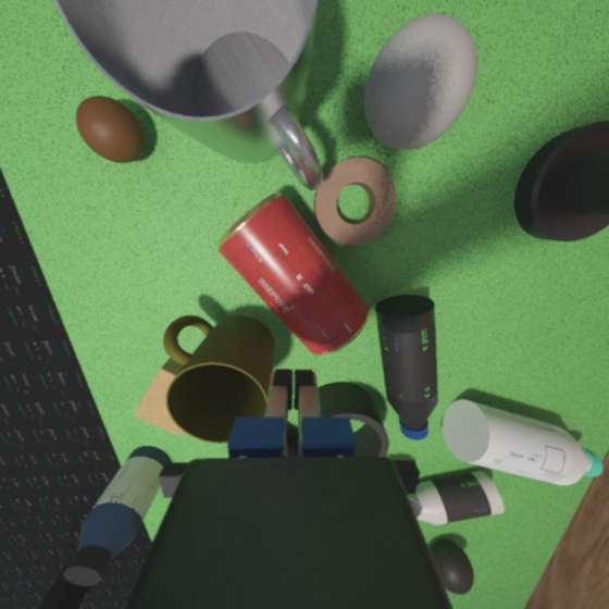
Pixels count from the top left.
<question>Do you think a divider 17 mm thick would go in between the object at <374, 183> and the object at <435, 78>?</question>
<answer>no</answer>
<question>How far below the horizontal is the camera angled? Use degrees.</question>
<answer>70</answer>
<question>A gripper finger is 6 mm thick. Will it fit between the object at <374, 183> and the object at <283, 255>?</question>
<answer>yes</answer>
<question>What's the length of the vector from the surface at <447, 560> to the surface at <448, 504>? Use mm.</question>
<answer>132</answer>
